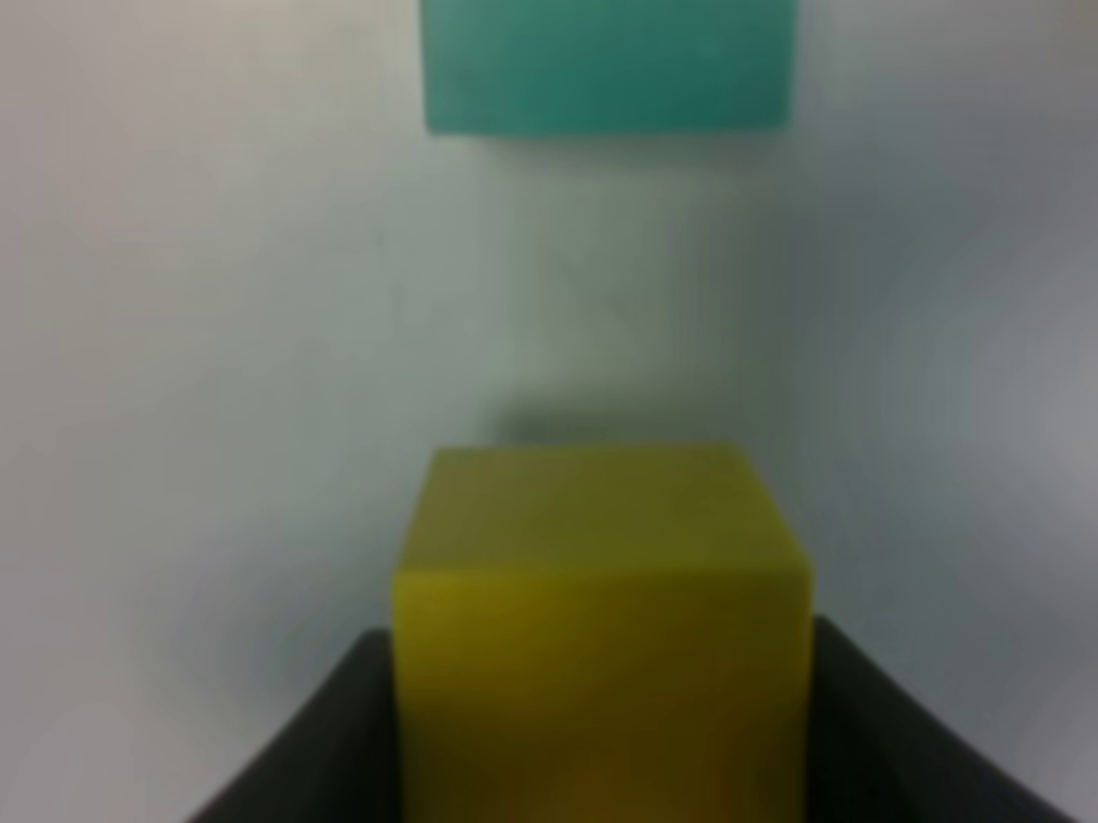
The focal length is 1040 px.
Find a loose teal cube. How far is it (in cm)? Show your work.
Pixel: (611, 67)
Edges: (422, 68), (791, 68)
Size in pixels = 791 - 422 = 369 px
True size ~ 5.0 cm
Depth = focal length * true size / size in pixels = 1040 * 5.0 / 369 = 14.1 cm
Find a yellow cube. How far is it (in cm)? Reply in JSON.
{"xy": [599, 547], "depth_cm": 10.9}
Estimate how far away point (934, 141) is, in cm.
15.3
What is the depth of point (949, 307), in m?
0.16
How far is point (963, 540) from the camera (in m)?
0.17
